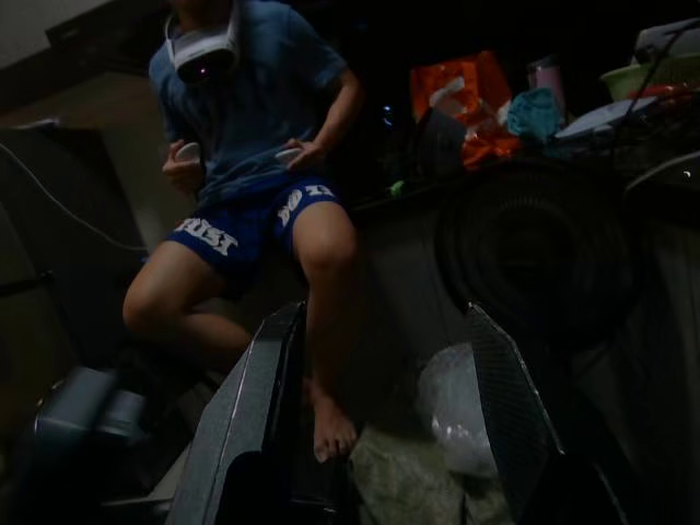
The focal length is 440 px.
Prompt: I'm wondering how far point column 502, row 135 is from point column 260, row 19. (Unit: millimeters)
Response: 691 mm

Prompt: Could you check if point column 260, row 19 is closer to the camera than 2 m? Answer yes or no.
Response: yes

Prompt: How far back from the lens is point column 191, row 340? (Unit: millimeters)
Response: 994 mm

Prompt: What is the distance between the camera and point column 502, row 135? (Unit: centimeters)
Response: 121.9 cm

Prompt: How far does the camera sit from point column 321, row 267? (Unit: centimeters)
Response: 84.4 cm

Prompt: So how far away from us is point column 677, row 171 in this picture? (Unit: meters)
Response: 0.557 m

